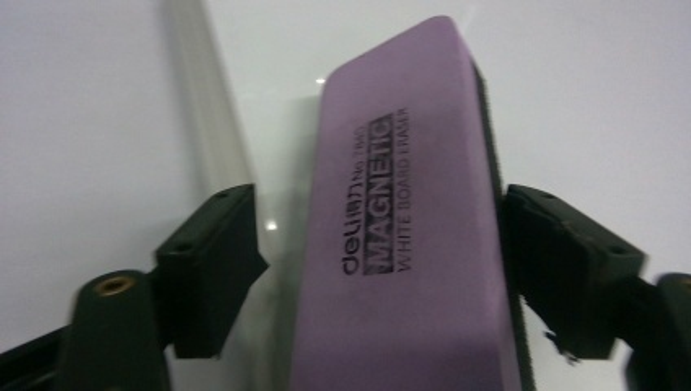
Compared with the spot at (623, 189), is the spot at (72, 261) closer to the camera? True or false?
True

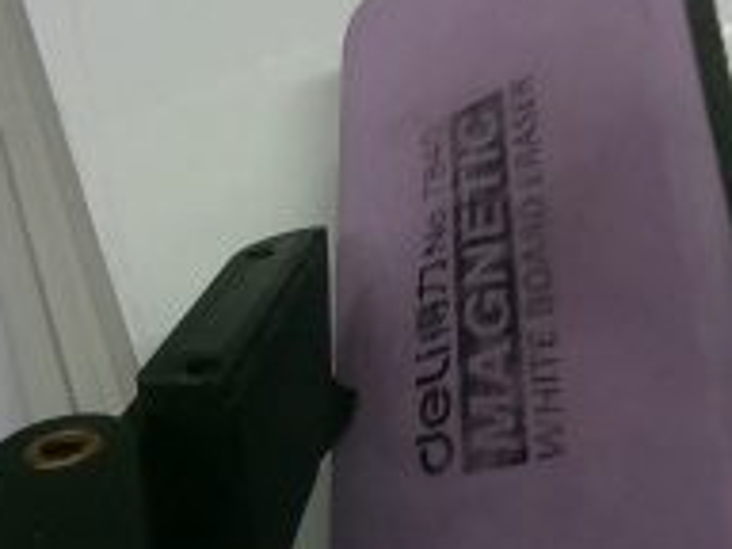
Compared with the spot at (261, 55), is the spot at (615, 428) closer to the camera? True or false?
True

